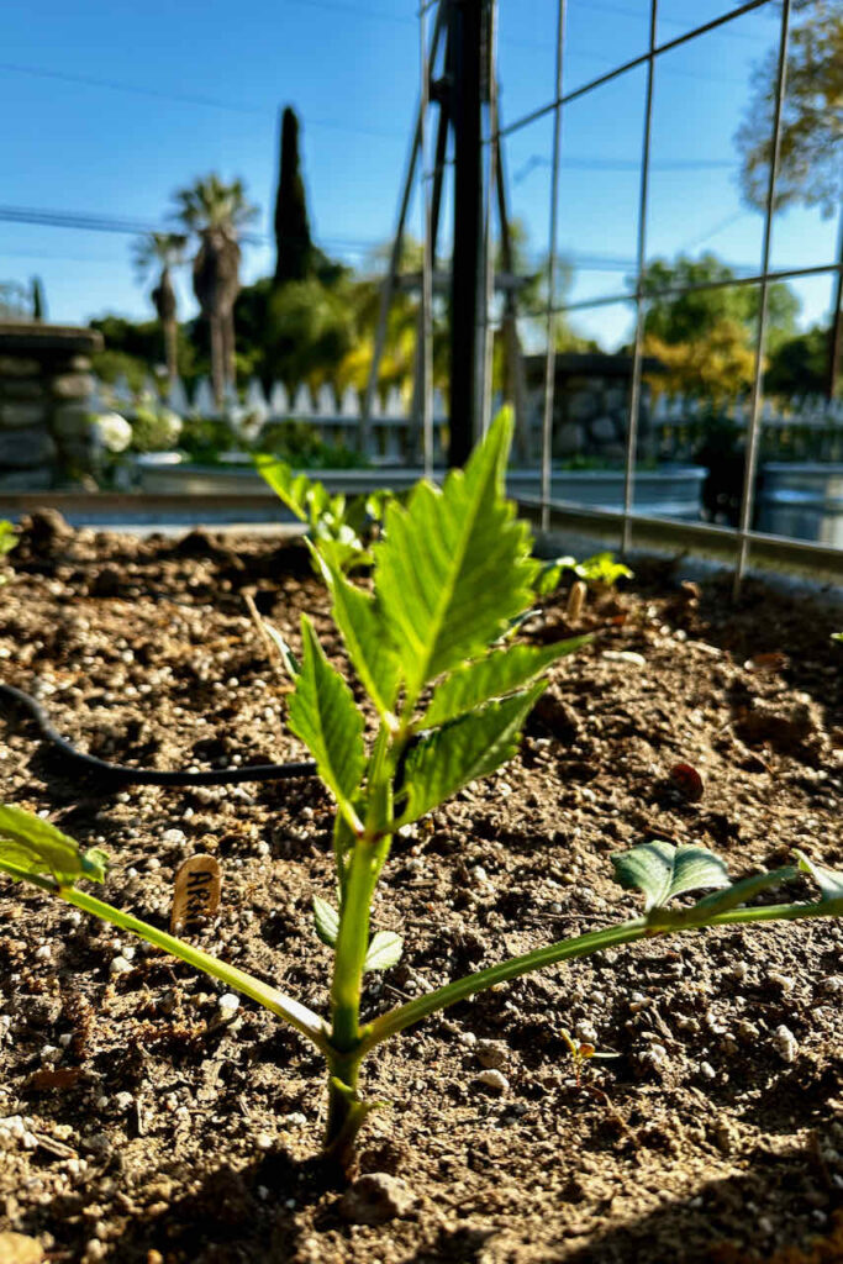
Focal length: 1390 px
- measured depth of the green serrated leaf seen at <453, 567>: 350 mm
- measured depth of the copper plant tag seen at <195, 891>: 445 mm
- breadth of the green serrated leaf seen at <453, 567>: 40 mm
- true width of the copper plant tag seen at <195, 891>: 15 mm
